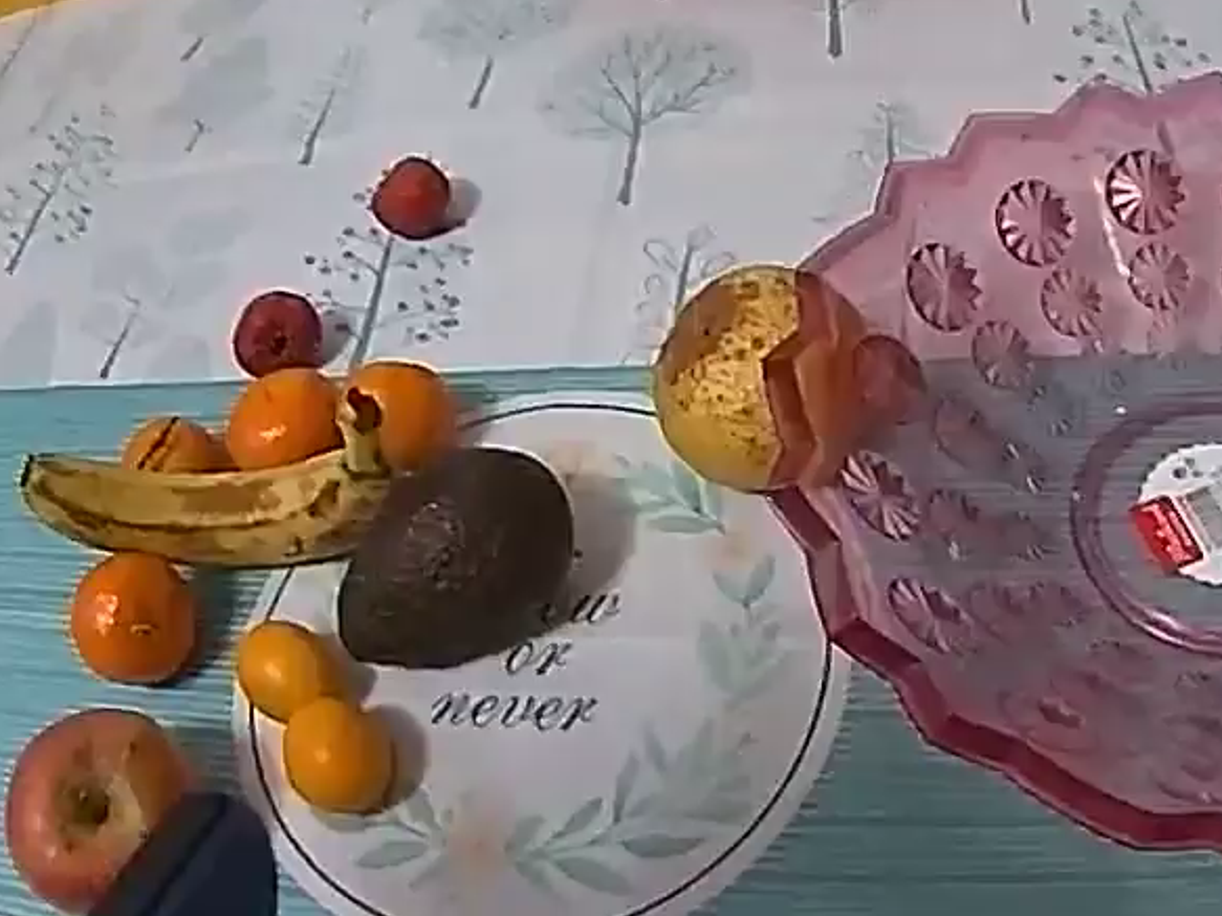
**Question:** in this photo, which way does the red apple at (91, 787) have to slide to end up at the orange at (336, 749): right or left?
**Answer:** right

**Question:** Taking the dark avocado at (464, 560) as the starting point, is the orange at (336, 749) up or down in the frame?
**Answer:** down

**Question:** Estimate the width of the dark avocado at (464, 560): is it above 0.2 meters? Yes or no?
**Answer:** No

